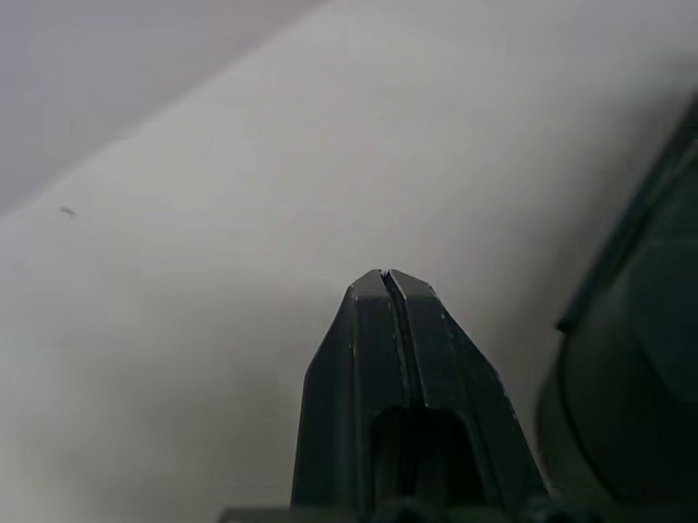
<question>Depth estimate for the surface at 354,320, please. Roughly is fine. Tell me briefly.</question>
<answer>Around 3 inches.</answer>
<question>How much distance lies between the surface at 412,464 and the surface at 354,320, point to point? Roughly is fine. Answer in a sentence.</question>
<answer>That's roughly 1 inch.</answer>
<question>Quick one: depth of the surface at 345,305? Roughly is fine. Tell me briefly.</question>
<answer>Roughly 3 inches from the viewpoint.</answer>
